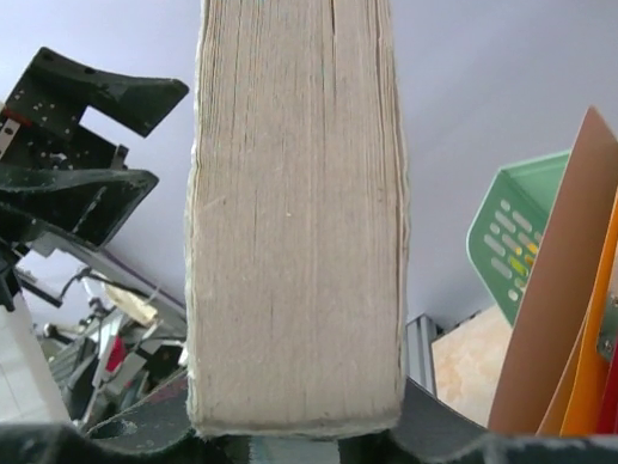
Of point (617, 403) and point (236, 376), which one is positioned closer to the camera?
point (236, 376)

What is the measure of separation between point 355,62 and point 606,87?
66.2cm

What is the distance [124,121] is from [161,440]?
400 millimetres

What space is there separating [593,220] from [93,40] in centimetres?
60.1

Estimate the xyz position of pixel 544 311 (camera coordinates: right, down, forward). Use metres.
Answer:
(0.127, 0.043, 0.275)

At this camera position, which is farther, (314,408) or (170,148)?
(170,148)

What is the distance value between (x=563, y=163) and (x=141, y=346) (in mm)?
769

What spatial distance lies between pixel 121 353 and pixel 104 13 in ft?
1.848

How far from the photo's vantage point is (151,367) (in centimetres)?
93.7

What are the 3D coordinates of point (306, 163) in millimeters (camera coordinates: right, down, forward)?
(0, -9, 69)

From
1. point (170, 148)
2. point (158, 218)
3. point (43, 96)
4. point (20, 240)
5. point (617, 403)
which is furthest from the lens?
point (158, 218)

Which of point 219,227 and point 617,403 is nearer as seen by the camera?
point 219,227

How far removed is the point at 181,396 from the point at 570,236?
27.8 cm

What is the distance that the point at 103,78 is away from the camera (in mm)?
401

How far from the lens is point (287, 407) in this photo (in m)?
0.062

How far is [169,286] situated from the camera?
0.874 metres

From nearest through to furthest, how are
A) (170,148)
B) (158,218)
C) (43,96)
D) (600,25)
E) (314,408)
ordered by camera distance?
(314,408) → (43,96) → (600,25) → (170,148) → (158,218)

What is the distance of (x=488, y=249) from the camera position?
429 mm

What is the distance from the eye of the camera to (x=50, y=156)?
40.0 centimetres

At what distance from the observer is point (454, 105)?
0.645 meters

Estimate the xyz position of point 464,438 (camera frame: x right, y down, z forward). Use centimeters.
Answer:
(2.0, 2.7, 6.5)

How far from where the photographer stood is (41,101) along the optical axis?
0.396 metres

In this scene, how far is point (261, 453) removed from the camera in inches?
2.89
